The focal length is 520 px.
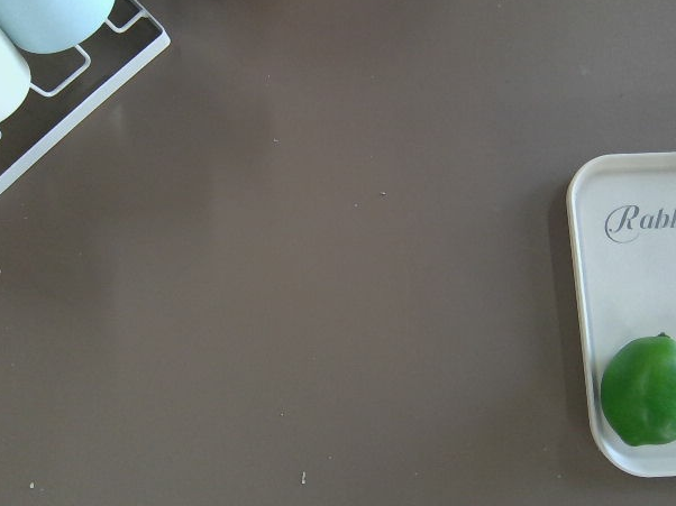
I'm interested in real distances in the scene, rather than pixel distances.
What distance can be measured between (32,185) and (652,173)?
456 mm

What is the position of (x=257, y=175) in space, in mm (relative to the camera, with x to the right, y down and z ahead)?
(-59, -57, 385)

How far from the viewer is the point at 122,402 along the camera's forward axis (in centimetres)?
35.9

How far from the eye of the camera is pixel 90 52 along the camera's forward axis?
15.70 inches

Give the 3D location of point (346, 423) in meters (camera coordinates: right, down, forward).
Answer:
(0.006, 0.117, 0.356)

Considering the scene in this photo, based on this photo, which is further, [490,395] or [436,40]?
[436,40]

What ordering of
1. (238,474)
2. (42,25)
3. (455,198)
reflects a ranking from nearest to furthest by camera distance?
(42,25) < (238,474) < (455,198)

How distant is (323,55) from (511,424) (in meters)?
0.300

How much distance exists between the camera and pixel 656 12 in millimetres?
404

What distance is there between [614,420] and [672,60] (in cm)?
27.4

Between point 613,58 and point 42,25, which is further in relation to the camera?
point 613,58

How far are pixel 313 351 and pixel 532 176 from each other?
20.3cm

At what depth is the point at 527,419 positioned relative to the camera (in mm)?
355

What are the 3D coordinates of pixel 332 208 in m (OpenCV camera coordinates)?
(-0.004, -0.033, 0.380)

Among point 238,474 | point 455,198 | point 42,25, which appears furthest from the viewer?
point 455,198

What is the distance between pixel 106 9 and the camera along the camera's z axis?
12.24 inches

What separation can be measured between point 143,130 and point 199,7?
0.354ft

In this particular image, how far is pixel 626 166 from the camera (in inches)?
14.97

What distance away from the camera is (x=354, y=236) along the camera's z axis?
0.377 m

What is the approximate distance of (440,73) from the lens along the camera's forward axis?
39.7 centimetres

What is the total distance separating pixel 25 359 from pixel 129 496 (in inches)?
4.74

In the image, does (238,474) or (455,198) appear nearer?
(238,474)

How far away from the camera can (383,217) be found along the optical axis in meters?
0.379
